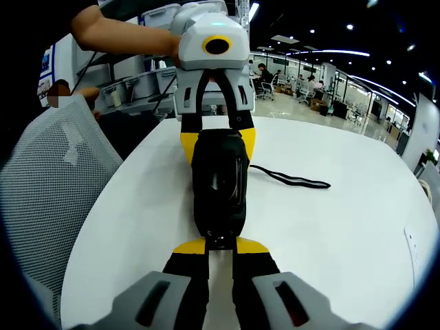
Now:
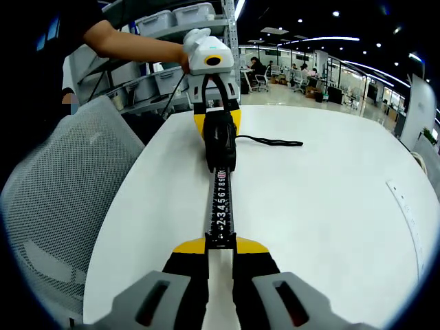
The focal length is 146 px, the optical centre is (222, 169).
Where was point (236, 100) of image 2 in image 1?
[250, 112]
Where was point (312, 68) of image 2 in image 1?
[319, 80]
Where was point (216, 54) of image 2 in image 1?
[223, 35]
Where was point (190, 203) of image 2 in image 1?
hidden
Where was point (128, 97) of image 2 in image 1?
[127, 93]
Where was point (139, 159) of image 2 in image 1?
[113, 180]
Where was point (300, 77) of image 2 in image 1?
[307, 88]
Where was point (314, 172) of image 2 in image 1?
[340, 227]
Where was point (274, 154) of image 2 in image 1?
[293, 197]
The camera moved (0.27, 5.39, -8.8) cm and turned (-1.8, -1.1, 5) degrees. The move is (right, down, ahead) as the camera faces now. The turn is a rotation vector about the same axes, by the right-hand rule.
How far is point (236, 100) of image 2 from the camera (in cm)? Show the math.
In image 1: (250, 112)
Lens distortion: too large to triangulate
Depth by eye ≈ 24.9 cm
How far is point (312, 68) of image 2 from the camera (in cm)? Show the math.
In image 1: (319, 80)
Lens distortion: too large to triangulate
Depth by eye ≈ 402.9 cm
